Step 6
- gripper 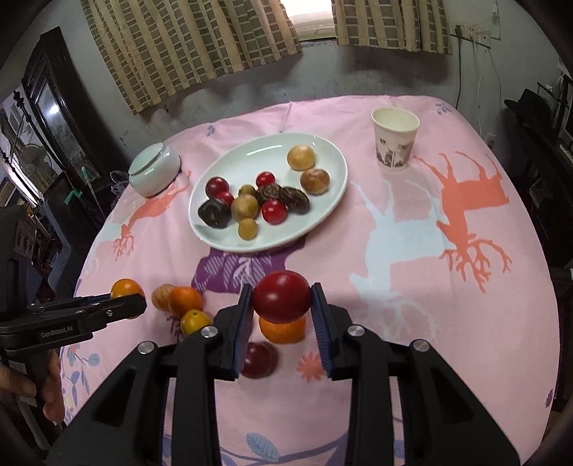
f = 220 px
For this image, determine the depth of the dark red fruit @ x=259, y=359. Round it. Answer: 19 cm.
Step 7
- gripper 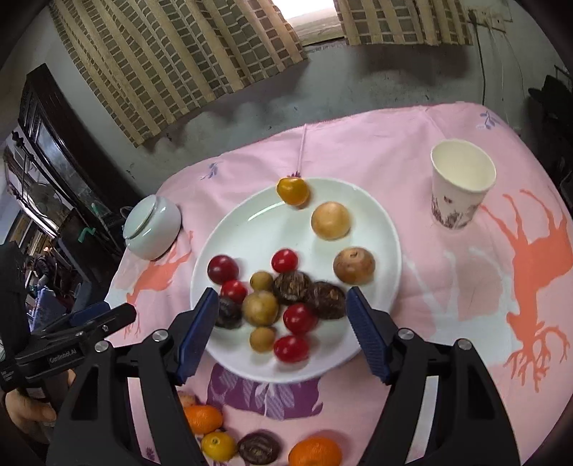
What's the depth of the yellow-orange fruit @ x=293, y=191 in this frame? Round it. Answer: Somewhere near 28 cm.
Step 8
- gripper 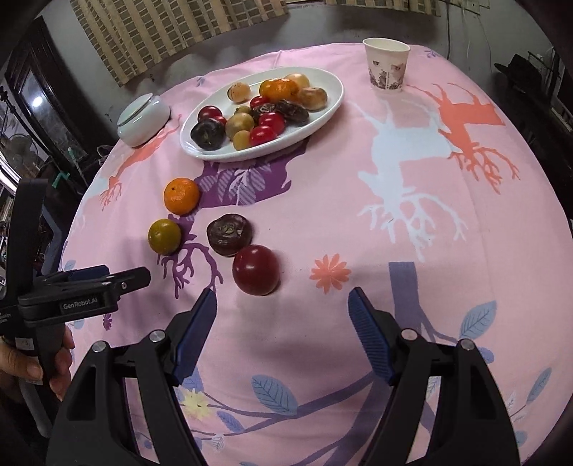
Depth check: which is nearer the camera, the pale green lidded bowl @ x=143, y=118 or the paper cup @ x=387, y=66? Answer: The paper cup.
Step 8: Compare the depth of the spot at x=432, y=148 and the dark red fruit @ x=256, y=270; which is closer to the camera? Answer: The dark red fruit @ x=256, y=270 sits closer.
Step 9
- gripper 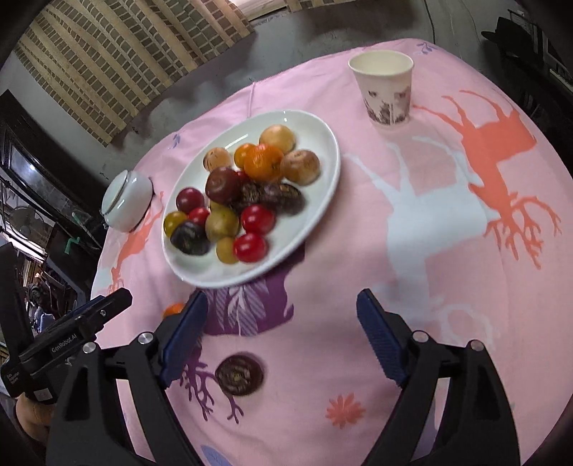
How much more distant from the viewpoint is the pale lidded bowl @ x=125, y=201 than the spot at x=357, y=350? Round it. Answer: It's 20 cm farther away.
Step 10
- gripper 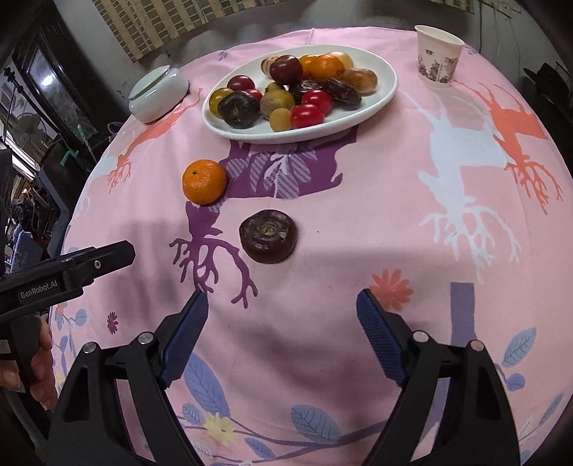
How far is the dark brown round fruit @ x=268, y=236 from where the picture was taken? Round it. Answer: That's 16 cm.
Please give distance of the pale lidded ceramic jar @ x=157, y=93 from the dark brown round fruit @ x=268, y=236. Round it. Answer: I get 38 cm.
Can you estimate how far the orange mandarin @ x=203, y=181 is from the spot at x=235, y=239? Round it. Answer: Best guess: 6 cm.
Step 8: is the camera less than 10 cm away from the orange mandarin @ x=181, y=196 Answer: Nope.
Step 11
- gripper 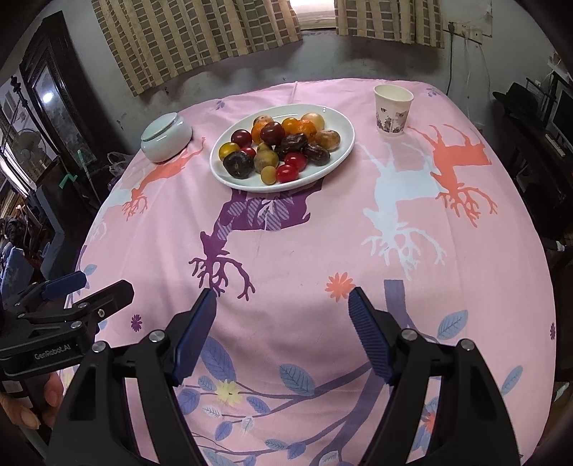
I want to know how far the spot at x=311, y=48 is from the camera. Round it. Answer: I'd say 72 cm.
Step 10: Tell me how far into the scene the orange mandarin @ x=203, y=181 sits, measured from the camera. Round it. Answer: Approximately 19 cm.
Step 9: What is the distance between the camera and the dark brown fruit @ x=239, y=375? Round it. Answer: Somewhere near 16 cm.
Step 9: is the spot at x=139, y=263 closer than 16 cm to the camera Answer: Nope.
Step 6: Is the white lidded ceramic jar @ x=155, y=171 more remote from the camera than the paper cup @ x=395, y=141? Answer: Yep.
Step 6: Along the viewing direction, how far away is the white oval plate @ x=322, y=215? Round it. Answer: I'd say 25 cm.
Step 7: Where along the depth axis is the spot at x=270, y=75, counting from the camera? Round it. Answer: It's 59 cm away.
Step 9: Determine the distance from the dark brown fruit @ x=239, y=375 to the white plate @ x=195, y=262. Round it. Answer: 14 cm
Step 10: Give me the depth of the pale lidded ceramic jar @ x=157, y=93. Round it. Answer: It's 30 cm away.
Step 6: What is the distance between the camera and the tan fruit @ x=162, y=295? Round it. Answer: Maybe 25 cm.
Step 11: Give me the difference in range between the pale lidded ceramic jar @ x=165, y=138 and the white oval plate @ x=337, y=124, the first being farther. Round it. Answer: The pale lidded ceramic jar @ x=165, y=138 is 6 cm farther back.
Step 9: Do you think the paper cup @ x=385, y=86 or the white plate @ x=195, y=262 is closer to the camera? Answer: The paper cup is closer.
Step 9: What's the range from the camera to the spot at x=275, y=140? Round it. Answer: Roughly 25 cm from the viewpoint.
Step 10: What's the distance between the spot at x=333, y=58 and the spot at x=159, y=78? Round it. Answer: About 32 cm.
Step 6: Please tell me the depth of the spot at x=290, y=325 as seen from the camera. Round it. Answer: The camera is 20 cm from the spot at x=290, y=325.
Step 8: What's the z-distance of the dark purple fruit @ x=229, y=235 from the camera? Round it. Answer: Roughly 19 cm from the viewpoint.
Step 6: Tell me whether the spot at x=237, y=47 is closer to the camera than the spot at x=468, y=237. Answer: Nope.
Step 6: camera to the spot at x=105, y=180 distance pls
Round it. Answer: Around 110 cm.
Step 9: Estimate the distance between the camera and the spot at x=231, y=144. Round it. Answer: I'd estimate 32 cm.
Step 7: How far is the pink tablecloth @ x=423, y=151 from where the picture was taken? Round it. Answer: Maybe 26 cm.
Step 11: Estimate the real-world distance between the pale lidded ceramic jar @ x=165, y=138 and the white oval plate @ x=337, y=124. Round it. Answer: 37 cm
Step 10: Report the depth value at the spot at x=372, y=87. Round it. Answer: Somewhere near 20 cm.
